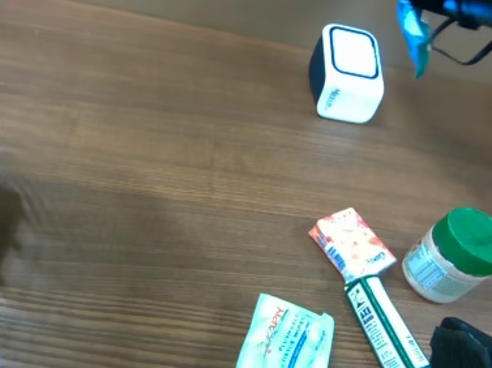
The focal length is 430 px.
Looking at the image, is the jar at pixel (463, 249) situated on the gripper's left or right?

right

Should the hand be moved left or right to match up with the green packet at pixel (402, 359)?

Hmm, right.

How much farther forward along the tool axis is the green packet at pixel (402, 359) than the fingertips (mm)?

187mm or so.

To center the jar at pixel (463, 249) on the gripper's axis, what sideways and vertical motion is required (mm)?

Move 220mm to the right and 138mm down.

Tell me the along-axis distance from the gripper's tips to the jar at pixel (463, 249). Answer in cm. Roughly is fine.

About 24cm along the axis.

